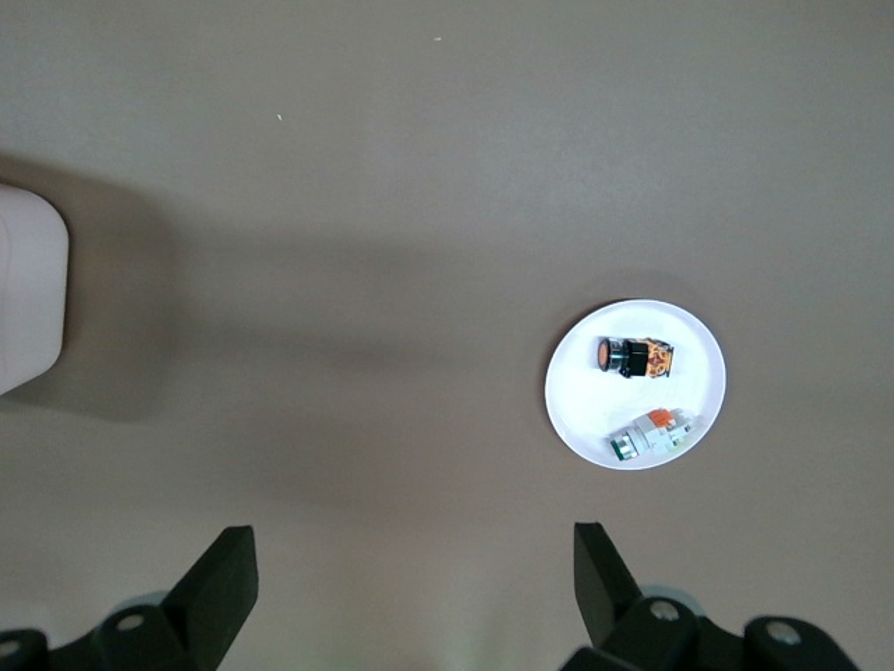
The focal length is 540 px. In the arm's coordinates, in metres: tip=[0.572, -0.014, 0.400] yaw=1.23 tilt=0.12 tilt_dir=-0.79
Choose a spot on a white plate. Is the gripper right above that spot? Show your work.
White plate: at (591, 404)
Where the gripper would land: (456, 307)
Gap right in the picture ≈ 0.142 m
Gap up in the picture ≈ -0.104 m
Picture right, in the arm's axes = (cos(yaw), sin(yaw)) = (cos(1.23), sin(1.23)) = (0.334, 0.942)
Picture up, in the arm's axes = (-sin(yaw), cos(yaw)) = (-0.942, 0.334)
Move = gap right · picture right + gap up · picture up = 0.142 · (0.334, 0.942) + (-0.104) · (-0.942, 0.334) = (0.145, 0.099) m
New position = tip + move = (0.572, -0.014) + (0.145, 0.099) = (0.717, 0.085) m
Distance to move = √(0.145² + 0.099²) = 0.176 m
Lined up (within 0.02 m)? 0.176 ≥ 0.02, so no
